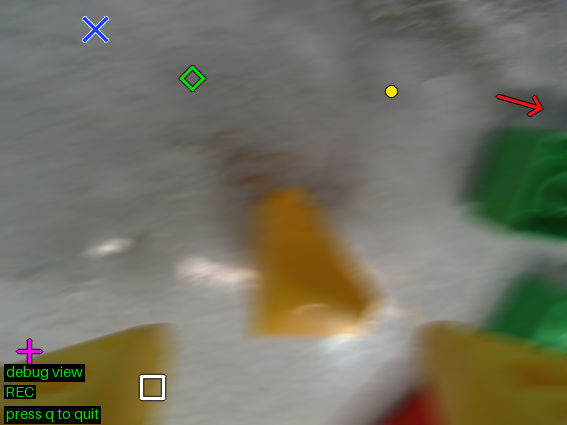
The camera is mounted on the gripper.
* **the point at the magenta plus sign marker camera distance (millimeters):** 115
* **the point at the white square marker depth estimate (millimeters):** 85
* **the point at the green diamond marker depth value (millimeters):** 98
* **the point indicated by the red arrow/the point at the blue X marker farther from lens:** point indicated by the red arrow
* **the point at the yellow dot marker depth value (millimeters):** 108
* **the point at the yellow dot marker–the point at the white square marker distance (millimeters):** 107
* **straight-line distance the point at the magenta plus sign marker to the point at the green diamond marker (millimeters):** 104
